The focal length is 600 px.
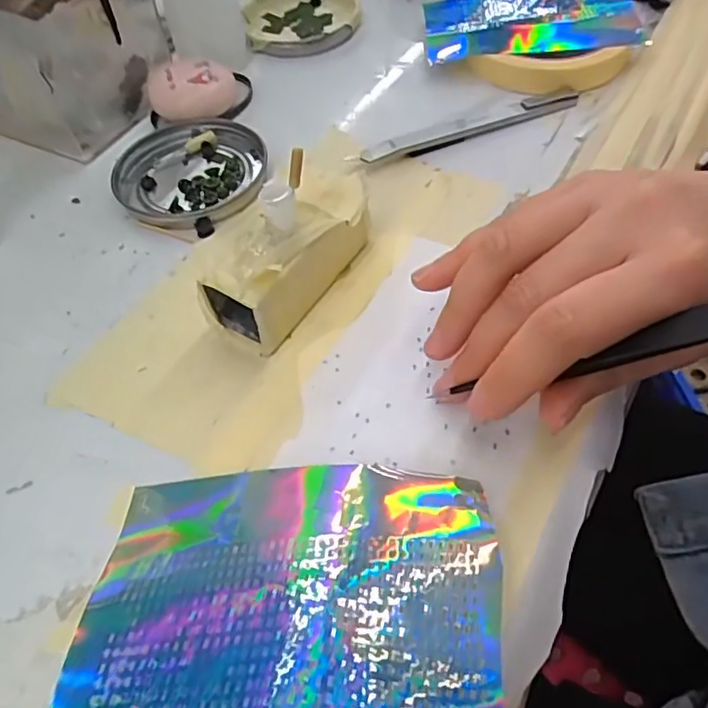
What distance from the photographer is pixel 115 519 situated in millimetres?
211

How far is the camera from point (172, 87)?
33.4 centimetres

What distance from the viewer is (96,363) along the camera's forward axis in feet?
0.830

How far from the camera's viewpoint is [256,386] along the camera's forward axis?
23.9 centimetres

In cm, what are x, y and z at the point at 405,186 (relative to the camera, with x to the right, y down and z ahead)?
(2.6, -8.6, 30.5)

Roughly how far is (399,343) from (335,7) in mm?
292

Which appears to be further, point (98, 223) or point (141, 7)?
point (141, 7)

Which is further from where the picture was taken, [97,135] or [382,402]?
[97,135]

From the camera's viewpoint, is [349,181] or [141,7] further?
[141,7]

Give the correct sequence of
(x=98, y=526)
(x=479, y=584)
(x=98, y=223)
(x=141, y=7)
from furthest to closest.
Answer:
(x=141, y=7) > (x=98, y=223) > (x=98, y=526) > (x=479, y=584)

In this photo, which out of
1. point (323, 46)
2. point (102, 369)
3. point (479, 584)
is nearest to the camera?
point (479, 584)

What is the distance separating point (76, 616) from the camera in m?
0.194

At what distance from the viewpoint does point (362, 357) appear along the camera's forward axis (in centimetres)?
24.3

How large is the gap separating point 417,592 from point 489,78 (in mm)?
296

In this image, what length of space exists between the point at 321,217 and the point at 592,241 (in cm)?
10.8

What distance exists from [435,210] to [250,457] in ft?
0.498

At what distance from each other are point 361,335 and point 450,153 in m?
0.127

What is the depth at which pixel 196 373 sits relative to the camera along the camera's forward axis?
0.246 m

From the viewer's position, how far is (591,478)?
20.7cm

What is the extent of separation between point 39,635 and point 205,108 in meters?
0.274

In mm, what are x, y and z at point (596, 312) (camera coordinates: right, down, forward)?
(69, -12, 170)

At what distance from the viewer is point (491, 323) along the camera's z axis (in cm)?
20.2

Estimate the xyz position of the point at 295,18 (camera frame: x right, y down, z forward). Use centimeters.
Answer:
(-4.1, -23.4, 41.8)
